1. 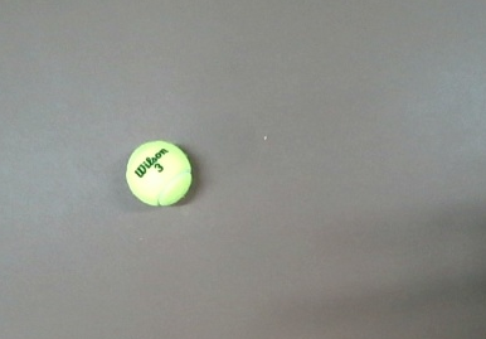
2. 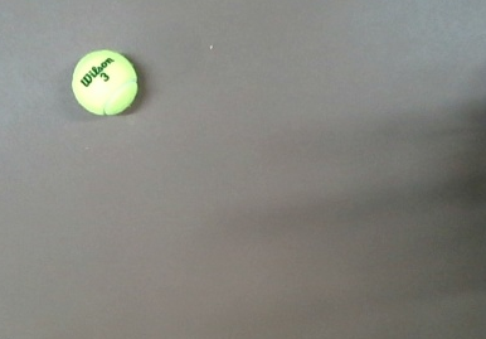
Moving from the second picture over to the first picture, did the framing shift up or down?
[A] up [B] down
A
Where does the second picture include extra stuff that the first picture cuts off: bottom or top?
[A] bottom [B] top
A
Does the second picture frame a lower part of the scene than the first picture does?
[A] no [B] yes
B
